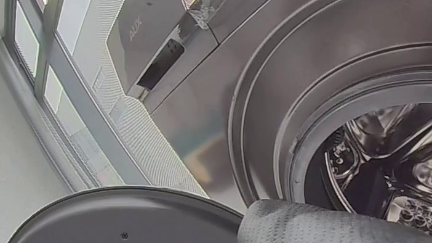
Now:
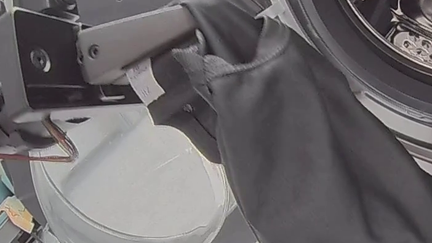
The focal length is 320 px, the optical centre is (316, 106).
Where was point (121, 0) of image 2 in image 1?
[127, 239]
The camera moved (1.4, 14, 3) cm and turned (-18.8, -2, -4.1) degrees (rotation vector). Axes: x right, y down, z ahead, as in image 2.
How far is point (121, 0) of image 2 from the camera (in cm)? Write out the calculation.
In image 1: (127, 239)
Lens distortion: too large to triangulate
Estimated depth: about 31.2 cm
